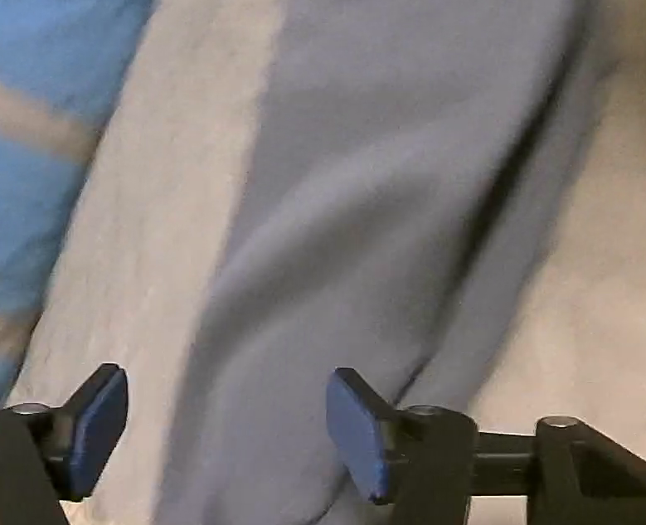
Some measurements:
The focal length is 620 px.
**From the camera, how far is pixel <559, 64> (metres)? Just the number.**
0.178

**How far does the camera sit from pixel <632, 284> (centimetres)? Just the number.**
16.4

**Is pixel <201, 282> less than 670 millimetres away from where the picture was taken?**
yes

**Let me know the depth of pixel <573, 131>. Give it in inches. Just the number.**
7.1

